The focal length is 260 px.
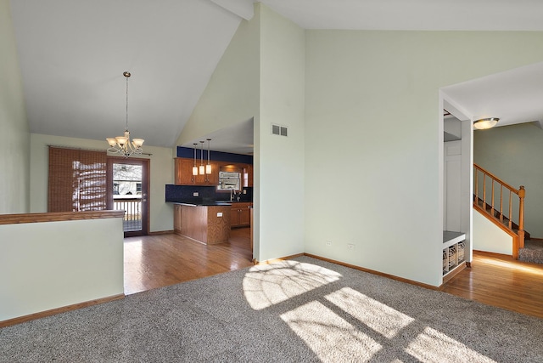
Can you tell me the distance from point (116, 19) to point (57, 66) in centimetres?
139

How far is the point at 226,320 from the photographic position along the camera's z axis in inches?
93.7

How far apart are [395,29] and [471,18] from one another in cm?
93

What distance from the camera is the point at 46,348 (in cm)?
199

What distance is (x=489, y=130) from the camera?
6.17 meters

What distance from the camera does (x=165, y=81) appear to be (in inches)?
205

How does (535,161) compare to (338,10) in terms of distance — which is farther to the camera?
(535,161)

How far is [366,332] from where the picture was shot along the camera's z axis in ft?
7.15

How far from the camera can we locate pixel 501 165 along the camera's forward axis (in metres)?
5.98

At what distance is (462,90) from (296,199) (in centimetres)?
283

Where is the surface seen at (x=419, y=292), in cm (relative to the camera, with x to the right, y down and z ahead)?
(177, 132, 306)

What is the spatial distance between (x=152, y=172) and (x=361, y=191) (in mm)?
5594

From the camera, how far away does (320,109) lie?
450 cm

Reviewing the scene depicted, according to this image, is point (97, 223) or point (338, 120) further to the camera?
point (338, 120)

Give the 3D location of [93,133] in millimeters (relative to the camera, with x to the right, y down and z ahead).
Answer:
(-4160, -1132, 5996)

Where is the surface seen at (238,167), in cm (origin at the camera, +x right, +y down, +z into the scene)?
(-108, -48, 851)

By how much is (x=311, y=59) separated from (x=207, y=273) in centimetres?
406

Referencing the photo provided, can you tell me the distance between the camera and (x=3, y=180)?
3.12 metres

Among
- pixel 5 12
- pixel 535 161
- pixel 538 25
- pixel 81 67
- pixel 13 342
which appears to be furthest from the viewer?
pixel 535 161

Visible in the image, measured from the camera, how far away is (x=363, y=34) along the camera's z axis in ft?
12.8

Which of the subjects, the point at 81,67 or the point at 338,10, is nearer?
the point at 338,10

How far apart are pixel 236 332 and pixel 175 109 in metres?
5.28

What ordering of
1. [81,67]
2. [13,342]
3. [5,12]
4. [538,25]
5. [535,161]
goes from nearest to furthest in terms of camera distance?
[13,342]
[538,25]
[5,12]
[81,67]
[535,161]
